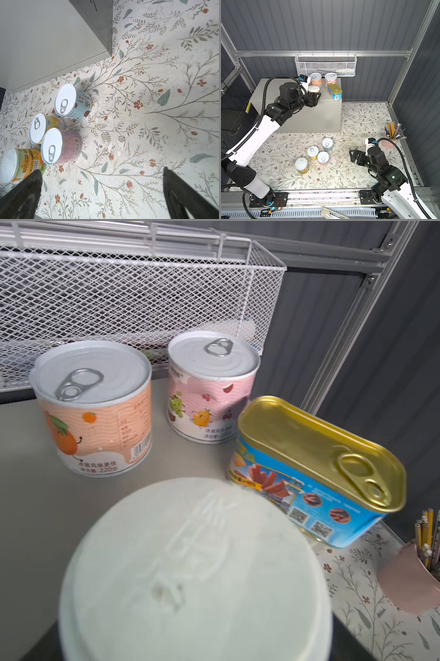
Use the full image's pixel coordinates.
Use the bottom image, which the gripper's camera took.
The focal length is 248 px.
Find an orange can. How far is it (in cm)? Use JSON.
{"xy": [93, 404], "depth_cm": 14.1}
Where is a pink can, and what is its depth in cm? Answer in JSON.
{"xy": [214, 384], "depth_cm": 17.8}
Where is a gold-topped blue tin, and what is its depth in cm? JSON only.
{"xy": [318, 465], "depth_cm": 14.5}
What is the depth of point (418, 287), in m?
0.499
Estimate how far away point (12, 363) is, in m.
0.222
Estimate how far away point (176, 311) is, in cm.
26.6
